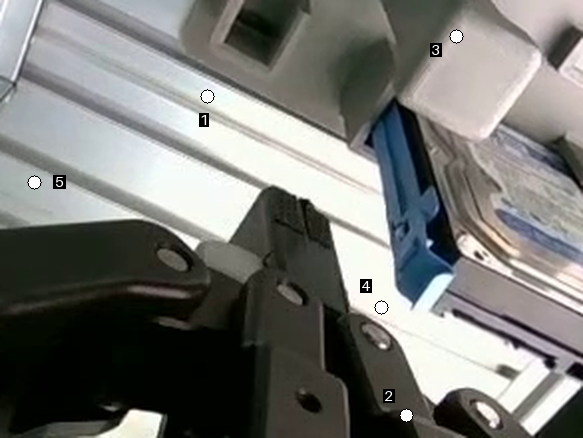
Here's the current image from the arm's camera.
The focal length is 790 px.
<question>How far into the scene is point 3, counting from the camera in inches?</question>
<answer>8.1 inches</answer>
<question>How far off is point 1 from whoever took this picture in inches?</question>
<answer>14.4 inches</answer>
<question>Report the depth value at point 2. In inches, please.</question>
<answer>4.1 inches</answer>
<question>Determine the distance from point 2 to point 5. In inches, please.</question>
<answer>12.5 inches</answer>
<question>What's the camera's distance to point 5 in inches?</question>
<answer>15.1 inches</answer>
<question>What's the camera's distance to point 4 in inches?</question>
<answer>16.5 inches</answer>
